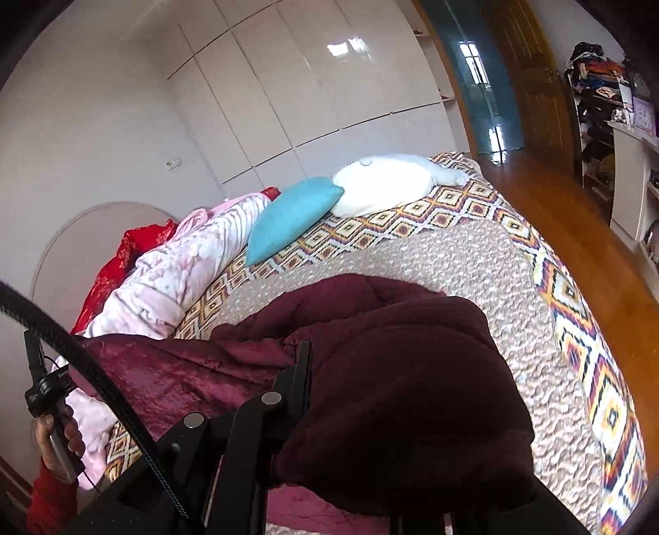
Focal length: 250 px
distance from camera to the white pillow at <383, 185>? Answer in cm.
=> 80.8 centimetres
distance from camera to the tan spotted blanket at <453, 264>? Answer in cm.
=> 49.3 centimetres
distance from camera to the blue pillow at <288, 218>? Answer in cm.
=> 90.3 centimetres
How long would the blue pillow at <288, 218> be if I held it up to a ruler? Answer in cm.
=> 42.6 centimetres
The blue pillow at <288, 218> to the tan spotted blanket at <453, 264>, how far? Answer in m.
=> 0.612 metres
